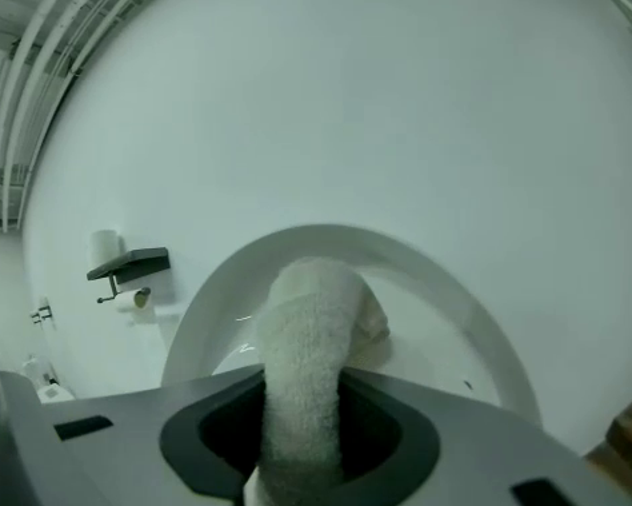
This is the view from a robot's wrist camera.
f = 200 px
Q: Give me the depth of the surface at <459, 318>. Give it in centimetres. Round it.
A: 15 cm.
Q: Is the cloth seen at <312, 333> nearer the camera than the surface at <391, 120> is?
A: yes
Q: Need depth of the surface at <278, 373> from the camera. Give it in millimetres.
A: About 76 mm.
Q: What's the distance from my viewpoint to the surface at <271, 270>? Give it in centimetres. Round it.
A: That's 18 cm.
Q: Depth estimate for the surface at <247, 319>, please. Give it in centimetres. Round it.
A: Around 19 cm.
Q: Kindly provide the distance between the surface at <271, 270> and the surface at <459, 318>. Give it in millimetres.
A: 173 mm
